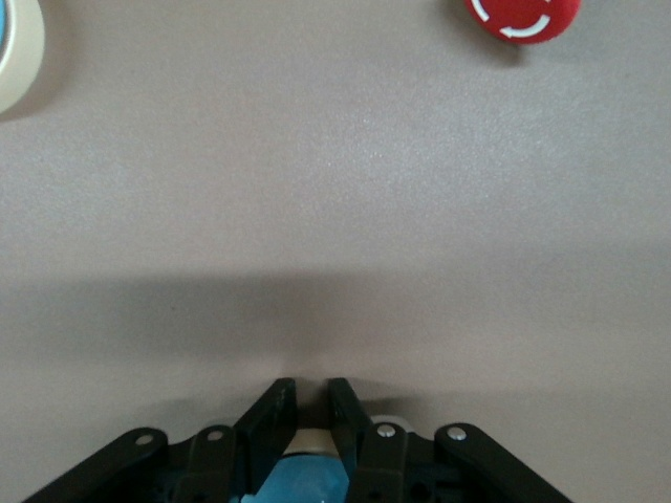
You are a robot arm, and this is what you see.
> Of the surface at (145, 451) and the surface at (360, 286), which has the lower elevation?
the surface at (360, 286)
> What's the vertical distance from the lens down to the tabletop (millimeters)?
149 mm
